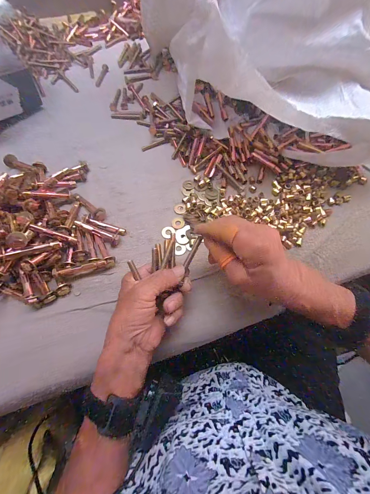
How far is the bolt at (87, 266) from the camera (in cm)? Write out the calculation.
Edge pixels: (52, 275), (115, 260)
Physical size ~ 8.5 cm
Size in pixels = sqrt((115 - 52)**2 + (275 - 260)**2) = 65 px
Focal length ~ 220 px
Depth = focal length * physical size / size in pixels = 220 * 8.5 / 65 = 28.8 cm
